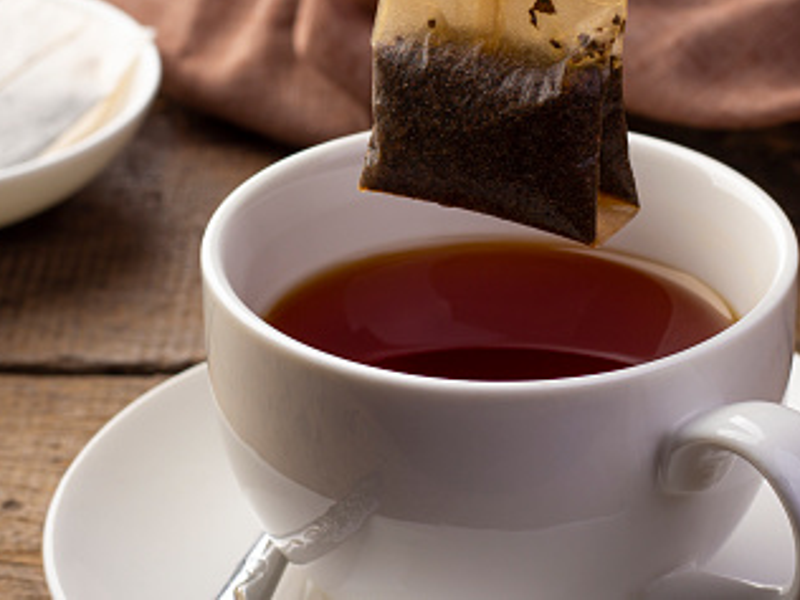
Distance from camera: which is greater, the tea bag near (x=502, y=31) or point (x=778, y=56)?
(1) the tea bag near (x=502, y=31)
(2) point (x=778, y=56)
2
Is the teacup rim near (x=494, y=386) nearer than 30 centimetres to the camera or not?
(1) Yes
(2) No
2
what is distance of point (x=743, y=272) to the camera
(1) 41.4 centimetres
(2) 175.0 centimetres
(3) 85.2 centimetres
1
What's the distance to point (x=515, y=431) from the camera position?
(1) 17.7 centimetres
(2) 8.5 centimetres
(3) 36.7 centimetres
3
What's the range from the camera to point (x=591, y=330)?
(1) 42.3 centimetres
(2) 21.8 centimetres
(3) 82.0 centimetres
1
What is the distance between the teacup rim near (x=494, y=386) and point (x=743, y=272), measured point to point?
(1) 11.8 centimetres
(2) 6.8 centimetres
2
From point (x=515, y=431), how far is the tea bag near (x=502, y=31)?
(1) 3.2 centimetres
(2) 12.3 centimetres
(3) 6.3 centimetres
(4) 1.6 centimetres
3
